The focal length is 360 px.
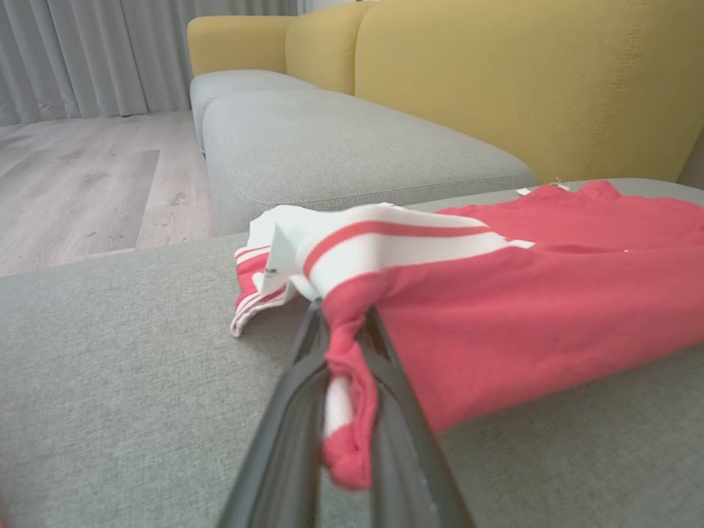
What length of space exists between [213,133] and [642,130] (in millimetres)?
916

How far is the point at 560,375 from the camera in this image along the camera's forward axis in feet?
0.444

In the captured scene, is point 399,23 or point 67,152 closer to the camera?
point 399,23

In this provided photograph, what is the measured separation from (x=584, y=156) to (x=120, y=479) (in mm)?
770

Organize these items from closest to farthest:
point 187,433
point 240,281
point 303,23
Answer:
point 187,433
point 240,281
point 303,23

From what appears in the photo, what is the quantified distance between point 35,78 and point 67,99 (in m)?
0.235

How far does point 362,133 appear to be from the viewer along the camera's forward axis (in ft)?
2.275

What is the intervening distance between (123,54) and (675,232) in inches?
140.35

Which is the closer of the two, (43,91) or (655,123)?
(655,123)

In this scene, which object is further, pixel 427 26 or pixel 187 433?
pixel 427 26

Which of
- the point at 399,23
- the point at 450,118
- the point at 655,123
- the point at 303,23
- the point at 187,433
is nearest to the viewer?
the point at 187,433

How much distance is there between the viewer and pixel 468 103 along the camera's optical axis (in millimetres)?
866

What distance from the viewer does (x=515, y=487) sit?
0.432 ft

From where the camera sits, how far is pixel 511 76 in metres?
0.741

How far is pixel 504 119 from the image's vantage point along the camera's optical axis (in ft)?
2.538

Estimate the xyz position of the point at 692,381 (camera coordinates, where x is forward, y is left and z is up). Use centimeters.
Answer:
(17.7, -17.3, -6.0)

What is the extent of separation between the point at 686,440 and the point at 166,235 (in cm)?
121.2

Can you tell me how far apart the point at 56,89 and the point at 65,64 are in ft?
0.701

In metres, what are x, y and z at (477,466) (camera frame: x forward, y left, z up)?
(0.138, -0.049, -0.080)

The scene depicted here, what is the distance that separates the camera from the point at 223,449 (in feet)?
0.456

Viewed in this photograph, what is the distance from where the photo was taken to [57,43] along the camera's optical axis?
258.0 centimetres

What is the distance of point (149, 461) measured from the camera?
13.4cm

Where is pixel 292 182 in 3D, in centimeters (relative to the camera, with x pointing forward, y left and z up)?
(53.0, 8.6, 12.0)
